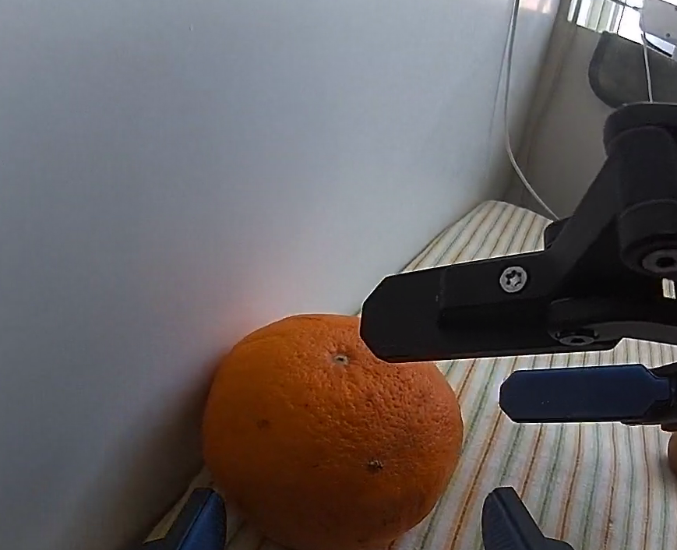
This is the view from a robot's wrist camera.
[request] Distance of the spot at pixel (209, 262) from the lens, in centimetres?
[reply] 11.6 cm or so.
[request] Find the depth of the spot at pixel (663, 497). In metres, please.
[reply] Maybe 0.146 m.
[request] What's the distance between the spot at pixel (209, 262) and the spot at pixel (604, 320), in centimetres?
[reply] Around 8.9 cm.
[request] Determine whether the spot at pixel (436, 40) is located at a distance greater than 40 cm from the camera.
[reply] Nope.
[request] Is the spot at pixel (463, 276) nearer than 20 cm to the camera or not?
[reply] Yep.
